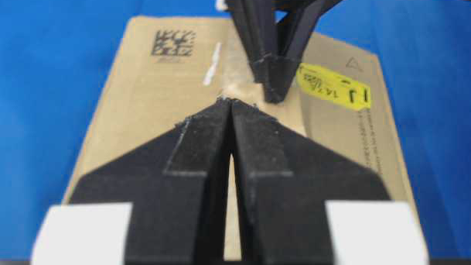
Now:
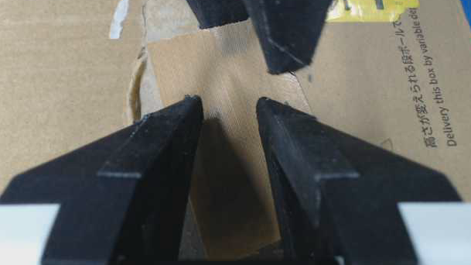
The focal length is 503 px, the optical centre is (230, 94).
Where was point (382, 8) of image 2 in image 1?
[352, 103]
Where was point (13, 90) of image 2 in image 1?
[150, 101]
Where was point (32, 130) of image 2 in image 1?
[160, 121]
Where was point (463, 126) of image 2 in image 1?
[388, 166]
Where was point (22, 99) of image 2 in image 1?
[154, 106]
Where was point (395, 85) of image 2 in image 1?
[354, 140]
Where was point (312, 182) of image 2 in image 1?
on the gripper
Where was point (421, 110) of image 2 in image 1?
[367, 154]
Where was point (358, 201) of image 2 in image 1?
on the gripper
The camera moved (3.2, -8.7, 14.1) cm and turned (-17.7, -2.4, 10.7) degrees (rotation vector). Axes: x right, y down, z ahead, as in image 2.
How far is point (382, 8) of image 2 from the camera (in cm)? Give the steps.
Match in image 1: (352, 103)
Lens distortion: small
Without the rotation = (352, 103) rotated by (17.7, 2.4, -10.7) degrees = (366, -84)
Disparity in y = -84 - 8 = -92 px
Pixels from centre = -84 - 94 = -178 px
Depth = (focal length * move down - pixels from centre * move ahead) / disparity = (503 * (-8.7) - (-178) * 14.1) / (-92) = (-4376.1 - (-2509.8)) / (-92) = -1866.3 / (-92) = 20.3 cm
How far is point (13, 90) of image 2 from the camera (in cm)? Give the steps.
Match in image 1: (150, 101)
Lens distortion: small
Without the rotation = (150, 101) rotated by (17.7, 2.4, -10.7) degrees = (157, -44)
Disparity in x = 157 - 13 = 144 px
Pixels from centre = 157 - 230 = -73 px
Depth = (focal length * move right - pixels from centre * move ahead) / disparity = (503 * 3.2 - (-73) * 14.1) / 144 = (1609.6 - (-1029.3)) / 144 = 2638.9 / 144 = 18.3 cm
